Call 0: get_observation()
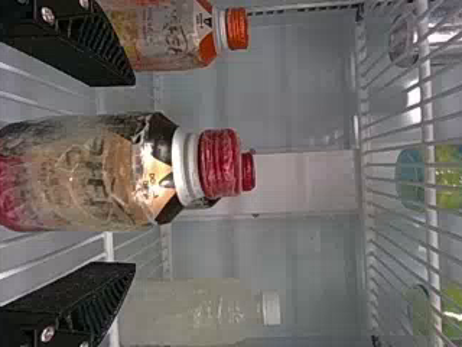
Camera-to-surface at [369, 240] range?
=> Roughly 40.8 centimetres.
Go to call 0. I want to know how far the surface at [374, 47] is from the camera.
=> It's about 37.4 centimetres away.
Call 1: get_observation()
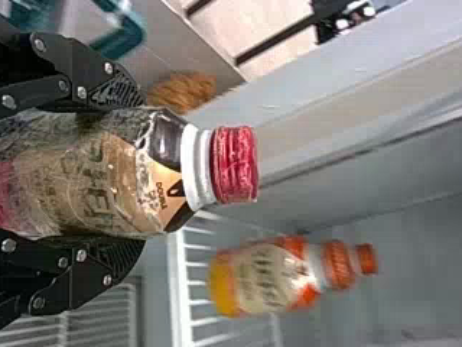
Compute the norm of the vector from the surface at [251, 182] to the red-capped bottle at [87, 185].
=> Around 6.8 centimetres.
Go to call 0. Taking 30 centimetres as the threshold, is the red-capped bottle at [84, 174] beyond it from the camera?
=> No.
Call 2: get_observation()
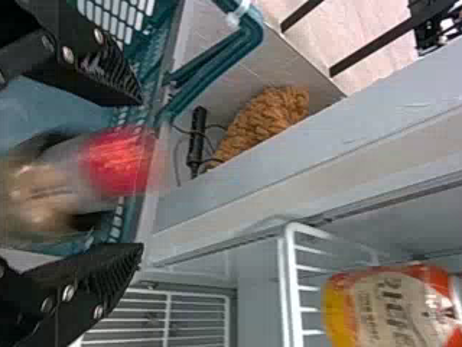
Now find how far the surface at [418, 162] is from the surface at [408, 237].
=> That's roughly 20.2 centimetres.
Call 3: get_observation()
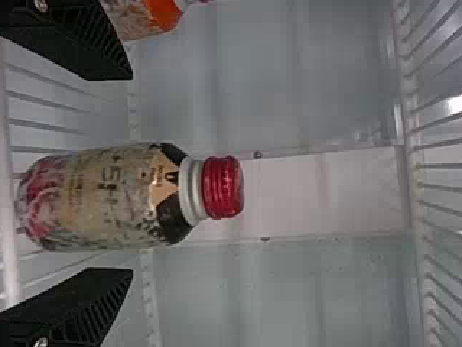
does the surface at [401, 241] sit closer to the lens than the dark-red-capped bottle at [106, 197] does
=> No.
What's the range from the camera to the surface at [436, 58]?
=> Its depth is about 24.4 centimetres.
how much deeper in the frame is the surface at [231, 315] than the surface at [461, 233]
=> The surface at [231, 315] is farther by 12.7 centimetres.
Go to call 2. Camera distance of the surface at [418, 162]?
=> Maybe 19.5 centimetres.
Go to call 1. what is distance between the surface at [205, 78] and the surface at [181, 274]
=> approx 108.5 centimetres
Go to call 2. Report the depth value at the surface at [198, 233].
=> About 33.8 centimetres from the camera.
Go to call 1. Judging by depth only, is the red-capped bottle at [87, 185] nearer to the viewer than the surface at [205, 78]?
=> Yes.
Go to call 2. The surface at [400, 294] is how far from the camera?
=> The surface at [400, 294] sits about 21.3 centimetres away.
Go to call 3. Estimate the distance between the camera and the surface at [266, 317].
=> It's 34.0 centimetres away.
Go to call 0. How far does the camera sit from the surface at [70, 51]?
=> I'd say 13.5 centimetres.
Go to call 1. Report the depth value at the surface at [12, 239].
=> It's about 9.9 centimetres away.
